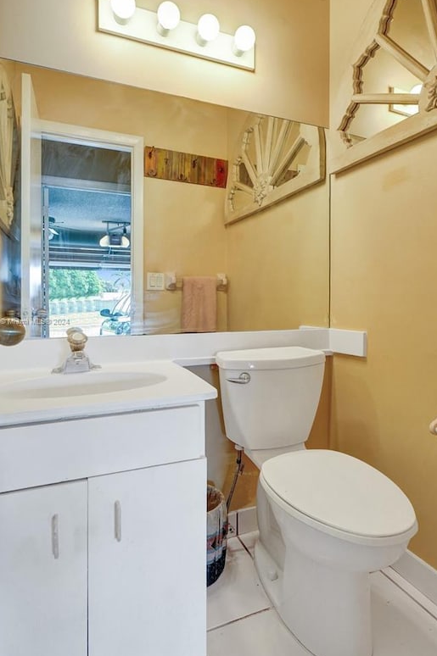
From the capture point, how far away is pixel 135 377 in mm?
1160

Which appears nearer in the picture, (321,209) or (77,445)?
(77,445)

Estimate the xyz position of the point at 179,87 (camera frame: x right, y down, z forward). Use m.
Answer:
(-0.15, -0.93, 1.40)

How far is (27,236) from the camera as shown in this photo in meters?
1.18

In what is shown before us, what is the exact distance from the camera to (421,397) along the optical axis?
1.22 meters

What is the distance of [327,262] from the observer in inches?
65.1

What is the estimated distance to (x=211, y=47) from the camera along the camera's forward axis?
56.5 inches

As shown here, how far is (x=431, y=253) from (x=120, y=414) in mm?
1066

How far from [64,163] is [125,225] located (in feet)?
0.87

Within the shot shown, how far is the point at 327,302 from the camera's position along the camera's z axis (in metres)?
1.66

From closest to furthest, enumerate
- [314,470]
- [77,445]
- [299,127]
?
[77,445], [314,470], [299,127]

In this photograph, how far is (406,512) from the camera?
0.92 metres

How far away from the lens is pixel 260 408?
4.20ft

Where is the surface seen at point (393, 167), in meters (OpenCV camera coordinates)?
(0.64, -0.58, 1.30)

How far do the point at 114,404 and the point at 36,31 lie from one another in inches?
49.4

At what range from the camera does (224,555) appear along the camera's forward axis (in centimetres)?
136

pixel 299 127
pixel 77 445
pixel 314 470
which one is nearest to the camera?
pixel 77 445

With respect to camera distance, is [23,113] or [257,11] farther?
[257,11]

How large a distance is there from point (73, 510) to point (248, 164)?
1.36m

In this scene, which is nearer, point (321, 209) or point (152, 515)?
point (152, 515)

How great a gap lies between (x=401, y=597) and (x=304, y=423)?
641 mm

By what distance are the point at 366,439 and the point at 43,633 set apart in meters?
1.19

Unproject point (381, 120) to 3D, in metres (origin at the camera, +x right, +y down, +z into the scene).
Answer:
(0.62, -0.79, 1.36)
